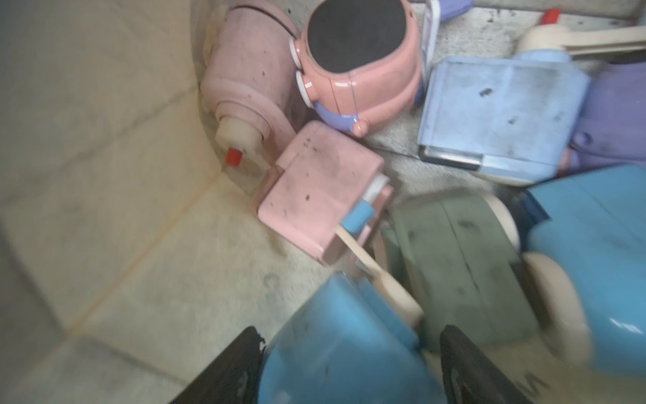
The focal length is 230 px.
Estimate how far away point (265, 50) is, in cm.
15.0
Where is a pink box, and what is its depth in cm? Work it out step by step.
Location: (317, 181)
Opposite edges: (289, 240), (348, 138)
Apparent size = √((348 − 289)² + (240 − 138)²) = 118 px
Real size ≈ 7.5 cm
Depth = focal length × real size ÷ apparent size = 230 × 7.5 ÷ 118 = 14.6 cm
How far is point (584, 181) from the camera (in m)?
0.119
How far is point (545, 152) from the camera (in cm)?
12.8
